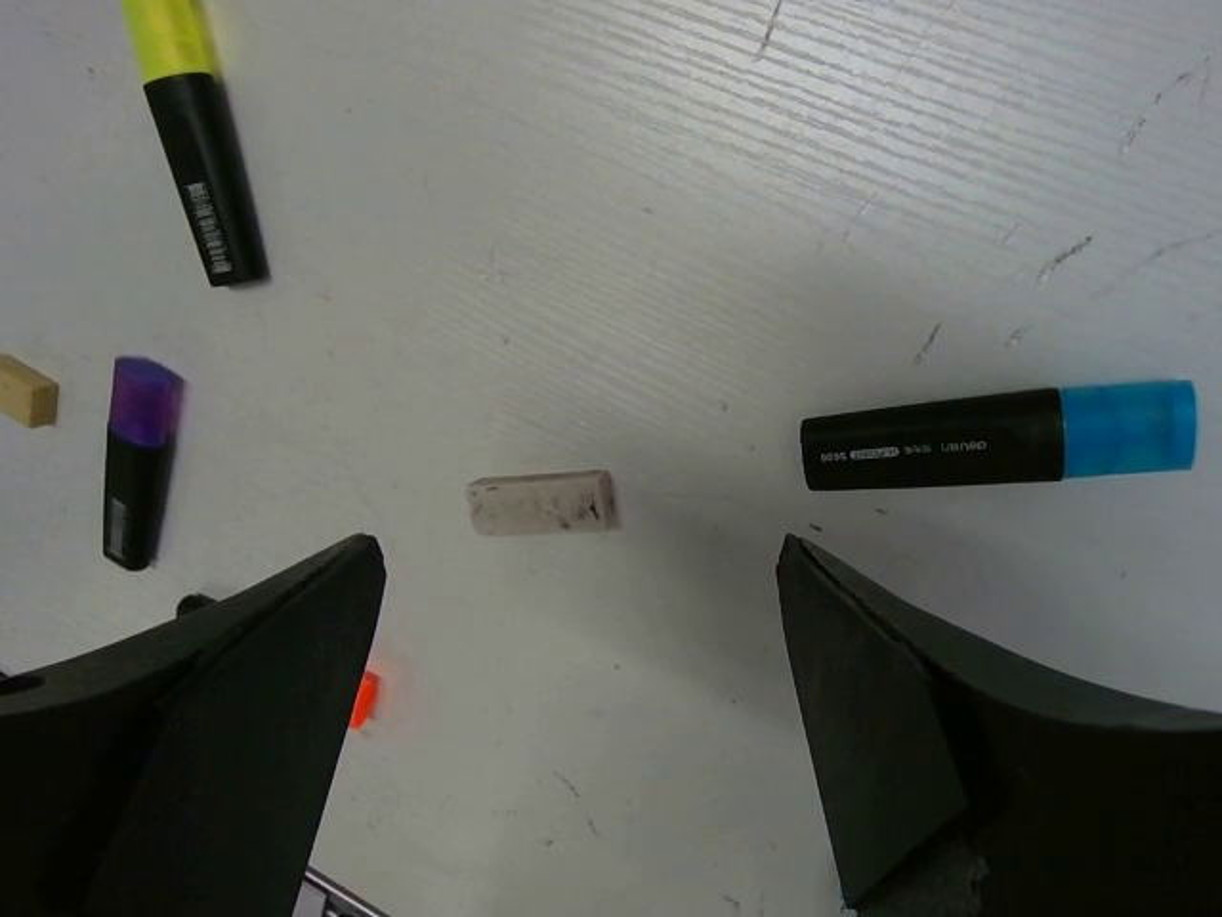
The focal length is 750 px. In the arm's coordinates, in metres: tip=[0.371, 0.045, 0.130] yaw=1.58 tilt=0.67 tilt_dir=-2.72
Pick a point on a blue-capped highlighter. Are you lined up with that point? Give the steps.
Blue-capped highlighter: at (1045, 434)
Where the gripper would land, going straight down: (697, 427)
Error right in the picture ≈ 0.103 m
Error up in the picture ≈ 0.009 m
Picture right, in the arm's axes = (cos(yaw), sin(yaw)) = (cos(1.58), sin(1.58)) = (-0.009, 1.000)
Picture up, in the arm's axes = (-sin(yaw), cos(yaw)) = (-1.000, -0.009)
Move = error right × picture right + error up × picture up = 0.103 × (-0.009, 1.000) + 0.009 × (-1.000, -0.009) = (-0.010, 0.103) m
Target = tip + move = (0.371, 0.045) + (-0.010, 0.103) = (0.361, 0.148) m
Distance to move = √((-0.010)² + 0.103²) = 0.103 m
Lined up (within 0.02 m)? 0.103 ≥ 0.02, so no
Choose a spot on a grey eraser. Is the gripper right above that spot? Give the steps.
Grey eraser: at (531, 505)
Where the gripper would land, going straight down: (697, 427)
Error right in the picture ≈ -0.058 m
Error up in the picture ≈ -0.031 m
Picture right, in the arm's axes = (cos(yaw), sin(yaw)) = (cos(1.58), sin(1.58)) = (-0.009, 1.000)
Picture up, in the arm's axes = (-sin(yaw), cos(yaw)) = (-1.000, -0.009)
Move = error right × picture right + error up × picture up = -0.058 × (-0.009, 1.000) + (-0.031) × (-1.000, -0.009) = (0.032, -0.058) m
Target = tip + move = (0.371, 0.045) + (0.032, -0.058) = (0.403, -0.013) m
Distance to move = √(0.032² + (-0.058)²) = 0.066 m
Lined up (within 0.02 m)? 0.066 ≥ 0.02, so no
